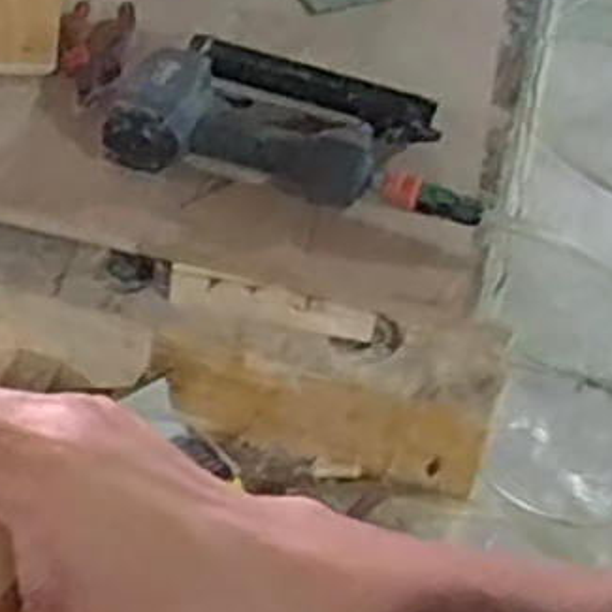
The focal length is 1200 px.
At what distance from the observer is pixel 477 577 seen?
1.386ft

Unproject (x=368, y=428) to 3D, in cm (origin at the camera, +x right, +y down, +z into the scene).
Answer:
(4.6, 9.2, 92.8)

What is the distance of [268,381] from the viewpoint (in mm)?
925

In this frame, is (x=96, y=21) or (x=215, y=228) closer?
(x=215, y=228)

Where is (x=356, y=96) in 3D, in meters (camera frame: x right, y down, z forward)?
(0.040, -0.165, 0.946)

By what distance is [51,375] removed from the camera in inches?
36.75

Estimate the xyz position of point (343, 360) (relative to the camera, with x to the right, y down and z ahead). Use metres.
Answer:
(0.028, 0.041, 0.931)

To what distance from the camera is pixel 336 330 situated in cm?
92.2

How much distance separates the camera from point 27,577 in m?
0.370

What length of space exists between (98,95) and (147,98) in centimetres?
9.0

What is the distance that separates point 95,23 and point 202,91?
0.174 metres

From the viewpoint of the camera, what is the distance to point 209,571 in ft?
1.239

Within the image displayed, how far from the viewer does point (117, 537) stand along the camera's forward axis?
1.219ft

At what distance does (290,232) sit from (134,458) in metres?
0.513

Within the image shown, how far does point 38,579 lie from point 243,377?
1.841 ft

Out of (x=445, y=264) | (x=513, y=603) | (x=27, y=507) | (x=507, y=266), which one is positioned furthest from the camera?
(x=507, y=266)

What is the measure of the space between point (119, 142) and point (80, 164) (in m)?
0.042

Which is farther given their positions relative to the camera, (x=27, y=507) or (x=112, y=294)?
(x=112, y=294)

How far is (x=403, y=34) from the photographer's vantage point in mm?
1048

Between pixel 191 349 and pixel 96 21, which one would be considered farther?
pixel 96 21

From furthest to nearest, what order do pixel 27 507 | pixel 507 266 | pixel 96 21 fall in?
pixel 507 266, pixel 96 21, pixel 27 507

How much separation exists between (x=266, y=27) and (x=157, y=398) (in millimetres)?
385

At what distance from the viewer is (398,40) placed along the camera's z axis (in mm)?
1054
